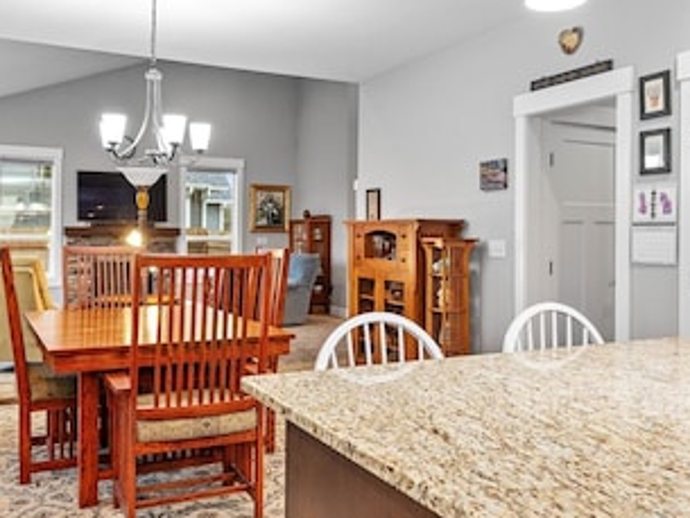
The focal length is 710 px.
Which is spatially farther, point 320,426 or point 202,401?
point 202,401

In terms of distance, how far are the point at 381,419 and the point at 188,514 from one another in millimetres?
2021

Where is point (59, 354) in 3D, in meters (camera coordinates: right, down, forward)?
(-1.04, 0.35, 2.63)

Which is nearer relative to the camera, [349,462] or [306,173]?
[349,462]

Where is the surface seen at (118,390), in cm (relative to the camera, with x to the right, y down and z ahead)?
(-85, 49, 270)

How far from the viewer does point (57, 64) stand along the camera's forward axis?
831 centimetres

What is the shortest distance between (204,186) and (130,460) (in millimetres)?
7933

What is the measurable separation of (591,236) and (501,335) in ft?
2.90

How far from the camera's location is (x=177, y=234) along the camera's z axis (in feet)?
32.5

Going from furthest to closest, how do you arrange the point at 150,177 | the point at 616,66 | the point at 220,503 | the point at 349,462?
the point at 150,177, the point at 616,66, the point at 220,503, the point at 349,462

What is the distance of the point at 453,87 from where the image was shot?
5115mm

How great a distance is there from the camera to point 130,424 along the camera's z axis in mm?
2618

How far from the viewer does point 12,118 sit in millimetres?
9146

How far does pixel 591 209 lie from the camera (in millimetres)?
4653

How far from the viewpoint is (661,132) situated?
3.44 m

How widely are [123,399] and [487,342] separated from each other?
2790 mm

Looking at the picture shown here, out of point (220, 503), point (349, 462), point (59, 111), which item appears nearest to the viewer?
point (349, 462)

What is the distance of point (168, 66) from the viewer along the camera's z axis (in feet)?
32.6

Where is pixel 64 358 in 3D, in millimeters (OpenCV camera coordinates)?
(-1031, 363, 2644)

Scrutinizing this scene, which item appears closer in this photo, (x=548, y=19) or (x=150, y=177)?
(x=548, y=19)

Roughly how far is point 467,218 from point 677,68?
1890mm

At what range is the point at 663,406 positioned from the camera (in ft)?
4.38

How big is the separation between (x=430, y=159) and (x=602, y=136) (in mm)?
1302
